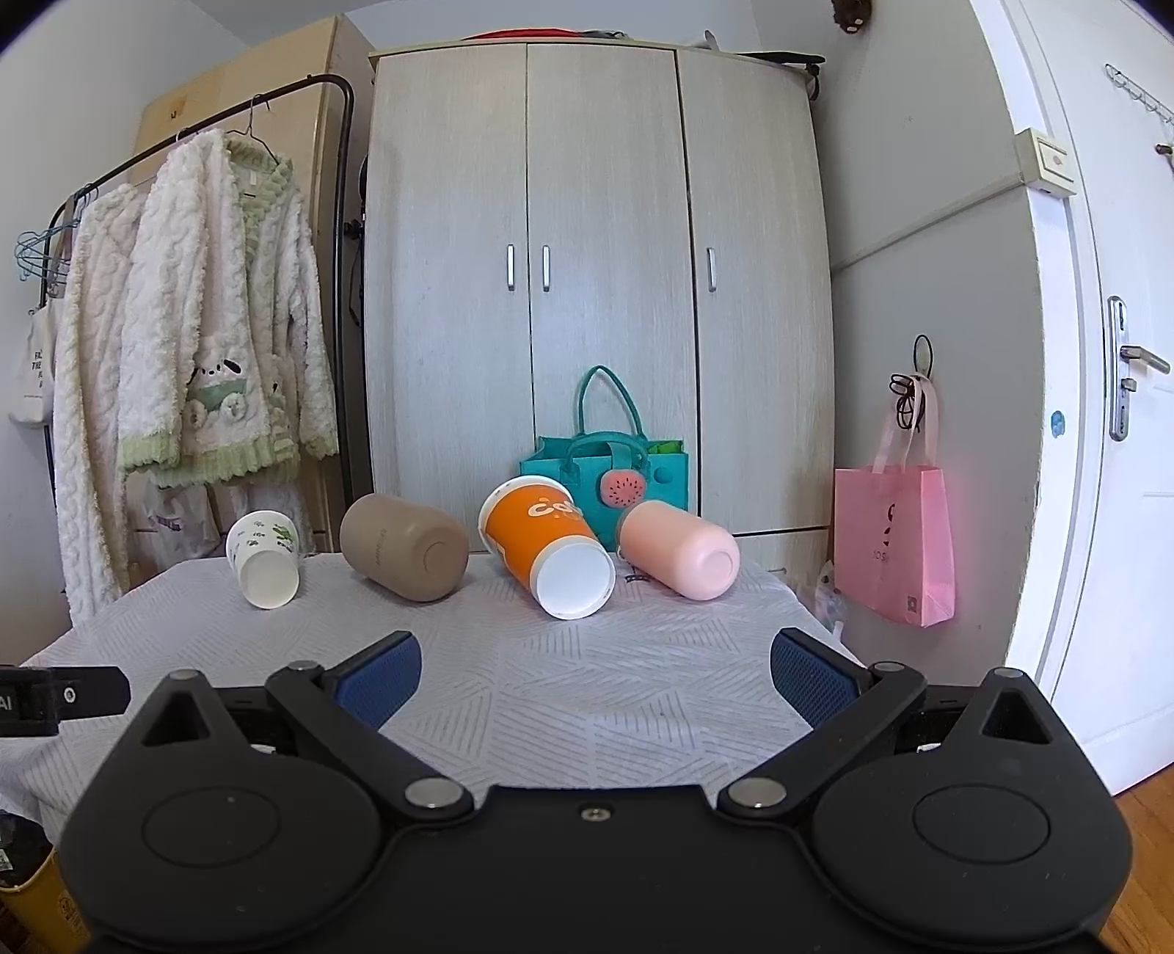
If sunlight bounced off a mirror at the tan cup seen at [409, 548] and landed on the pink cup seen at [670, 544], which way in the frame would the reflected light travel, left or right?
Right.
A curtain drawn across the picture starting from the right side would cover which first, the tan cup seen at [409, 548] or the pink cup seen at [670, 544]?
The pink cup.
